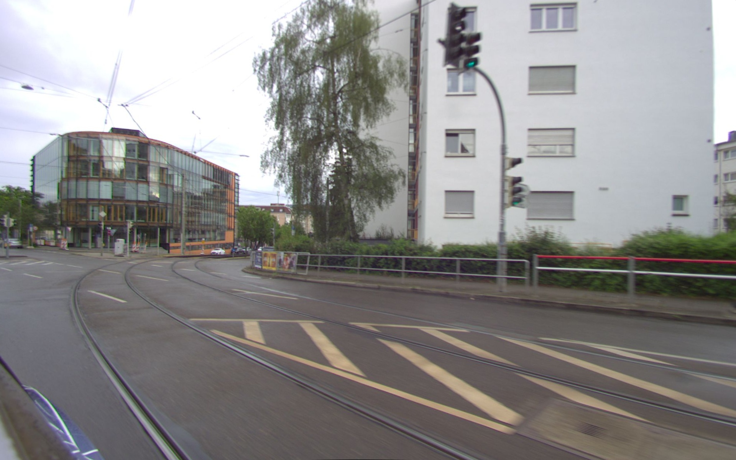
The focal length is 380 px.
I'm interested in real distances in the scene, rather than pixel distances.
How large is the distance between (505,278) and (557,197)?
6.54m

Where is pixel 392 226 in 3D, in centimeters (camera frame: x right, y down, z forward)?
(297, -19, 3743)

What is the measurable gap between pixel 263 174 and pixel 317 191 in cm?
340

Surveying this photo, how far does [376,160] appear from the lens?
23.4 meters

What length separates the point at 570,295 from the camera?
9412mm

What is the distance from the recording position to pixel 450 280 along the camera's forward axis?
12798 millimetres

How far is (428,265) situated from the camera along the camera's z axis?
1456 centimetres

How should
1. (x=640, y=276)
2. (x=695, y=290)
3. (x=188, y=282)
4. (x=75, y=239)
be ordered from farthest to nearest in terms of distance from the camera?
(x=75, y=239)
(x=188, y=282)
(x=640, y=276)
(x=695, y=290)

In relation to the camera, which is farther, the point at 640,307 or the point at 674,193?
the point at 674,193

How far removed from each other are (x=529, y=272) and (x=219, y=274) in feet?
40.5

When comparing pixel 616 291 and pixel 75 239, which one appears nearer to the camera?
pixel 616 291

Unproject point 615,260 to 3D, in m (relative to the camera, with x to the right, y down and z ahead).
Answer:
(7.05, 0.87, 10.63)

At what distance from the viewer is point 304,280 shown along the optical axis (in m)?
14.4

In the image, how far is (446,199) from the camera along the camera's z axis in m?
17.6

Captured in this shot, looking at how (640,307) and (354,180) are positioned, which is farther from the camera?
(354,180)

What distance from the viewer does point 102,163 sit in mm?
57338

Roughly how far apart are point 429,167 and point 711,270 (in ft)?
36.5

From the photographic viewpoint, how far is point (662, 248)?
32.4ft

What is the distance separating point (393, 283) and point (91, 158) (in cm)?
6229

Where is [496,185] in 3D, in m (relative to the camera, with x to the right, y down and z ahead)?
(6.06, -1.89, 17.28)

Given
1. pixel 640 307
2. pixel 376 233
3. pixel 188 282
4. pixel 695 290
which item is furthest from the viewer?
pixel 376 233

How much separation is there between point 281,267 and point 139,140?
53.6 metres

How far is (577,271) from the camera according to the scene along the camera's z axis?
450 inches
